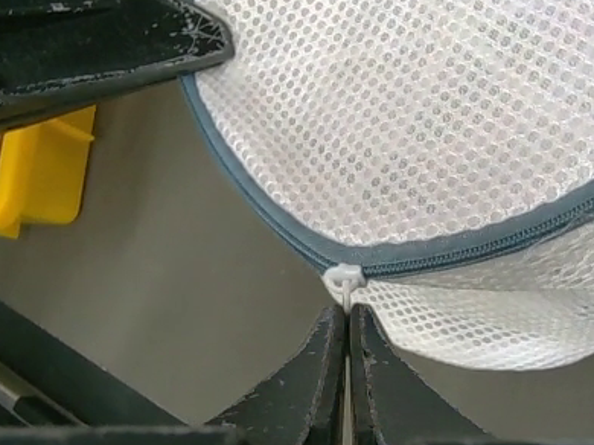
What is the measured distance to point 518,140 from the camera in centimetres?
13.9

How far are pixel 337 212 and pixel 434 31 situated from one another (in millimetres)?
57

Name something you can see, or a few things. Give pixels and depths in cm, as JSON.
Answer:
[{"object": "bag", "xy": [486, 51], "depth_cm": 15.1}]

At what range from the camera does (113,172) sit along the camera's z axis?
36.7 cm

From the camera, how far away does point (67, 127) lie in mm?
348

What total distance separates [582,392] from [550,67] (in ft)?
0.505

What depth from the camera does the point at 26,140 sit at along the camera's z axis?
318 mm

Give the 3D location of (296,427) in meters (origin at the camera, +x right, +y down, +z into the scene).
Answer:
(0.000, 0.026, 0.076)

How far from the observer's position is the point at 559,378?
0.784ft

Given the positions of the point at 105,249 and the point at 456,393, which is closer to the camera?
the point at 456,393

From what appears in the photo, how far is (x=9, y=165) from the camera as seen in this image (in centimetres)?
31.2

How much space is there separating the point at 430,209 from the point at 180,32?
10.1 centimetres

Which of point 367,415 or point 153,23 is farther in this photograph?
point 153,23

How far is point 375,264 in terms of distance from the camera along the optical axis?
144 mm

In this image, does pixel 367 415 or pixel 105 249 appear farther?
pixel 105 249

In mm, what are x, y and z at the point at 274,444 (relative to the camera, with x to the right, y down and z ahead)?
(-2, 25, 67)

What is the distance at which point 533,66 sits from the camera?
0.143 m
